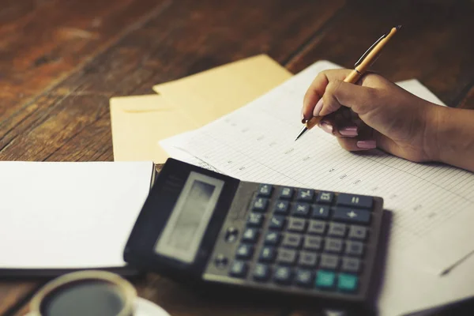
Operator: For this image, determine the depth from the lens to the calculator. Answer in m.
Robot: 0.649 meters.
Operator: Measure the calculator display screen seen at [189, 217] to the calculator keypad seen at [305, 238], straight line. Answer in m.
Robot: 0.086 meters.
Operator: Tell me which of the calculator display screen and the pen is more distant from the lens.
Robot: The pen.
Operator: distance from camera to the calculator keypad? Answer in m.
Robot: 0.648 meters.
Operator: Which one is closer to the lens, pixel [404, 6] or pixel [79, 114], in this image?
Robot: Pixel [79, 114].
